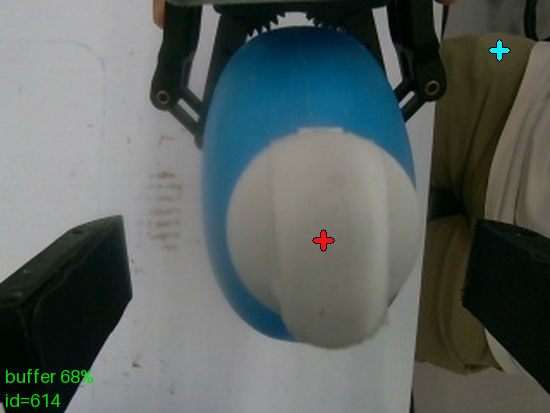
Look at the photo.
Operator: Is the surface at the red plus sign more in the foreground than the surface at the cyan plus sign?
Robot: yes
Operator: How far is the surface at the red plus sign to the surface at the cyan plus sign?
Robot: 18.0 in
